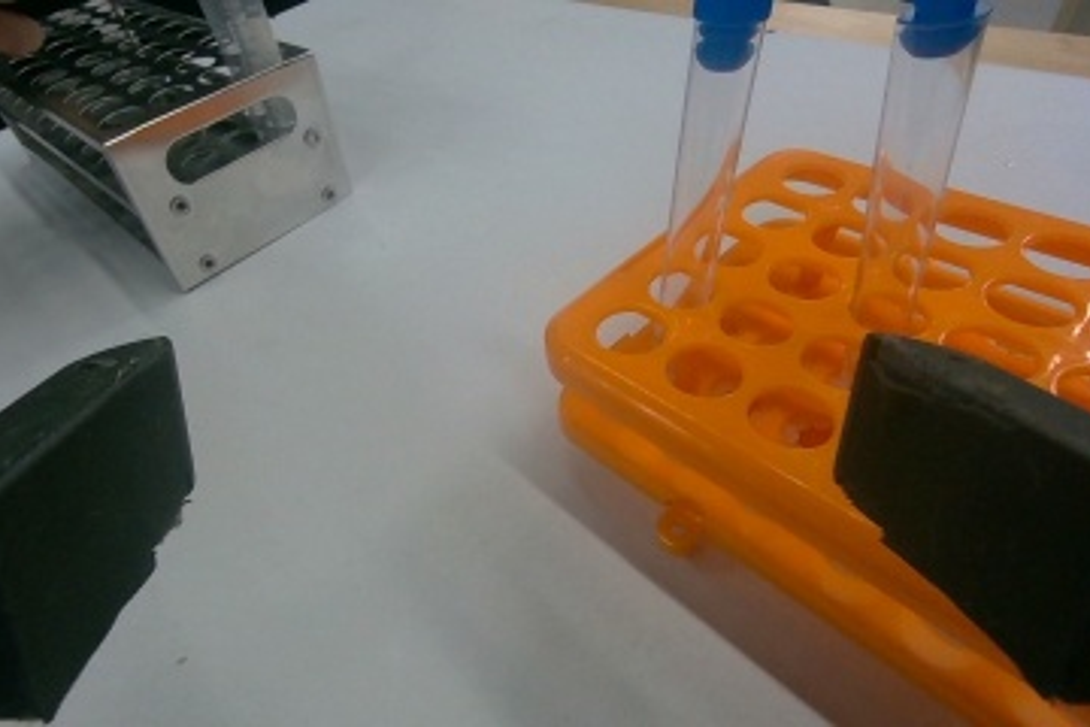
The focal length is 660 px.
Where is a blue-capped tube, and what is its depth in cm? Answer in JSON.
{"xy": [937, 43], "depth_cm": 12.2}
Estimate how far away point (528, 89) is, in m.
0.40
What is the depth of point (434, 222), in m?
0.31
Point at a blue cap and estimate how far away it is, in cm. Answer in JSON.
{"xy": [722, 31], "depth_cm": 13.6}
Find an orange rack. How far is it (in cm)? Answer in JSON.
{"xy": [703, 398], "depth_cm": 15.3}
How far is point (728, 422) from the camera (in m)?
0.15
